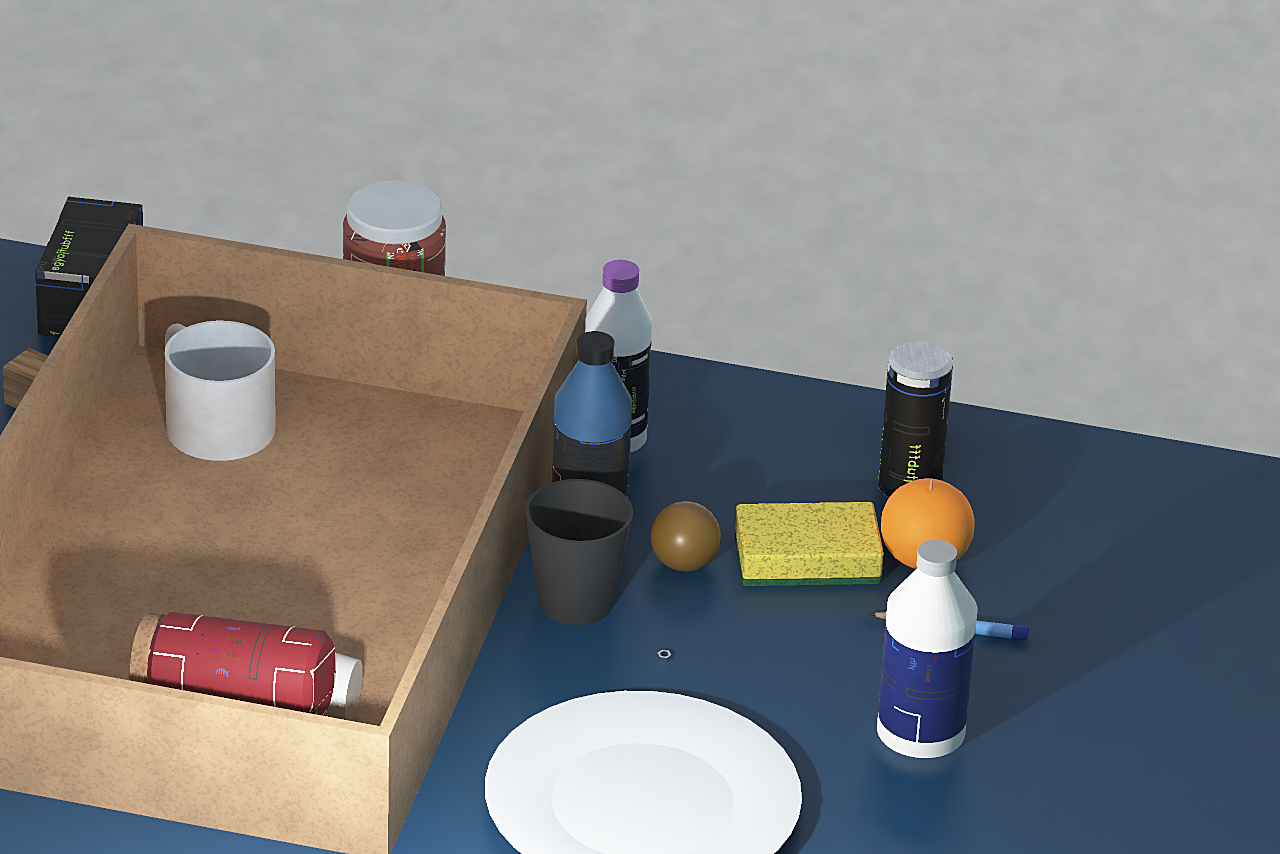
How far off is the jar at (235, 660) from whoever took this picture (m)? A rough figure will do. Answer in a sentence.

Looking through the camera, the jar at (235, 660) is about 3.7 metres away.

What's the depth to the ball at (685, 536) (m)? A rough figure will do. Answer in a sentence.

The picture puts the ball at (685, 536) at a depth of 3.9 metres.

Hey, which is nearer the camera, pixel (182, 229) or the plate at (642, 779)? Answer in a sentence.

In the comparison between pixel (182, 229) and the plate at (642, 779), the closer to the camera is the plate at (642, 779).

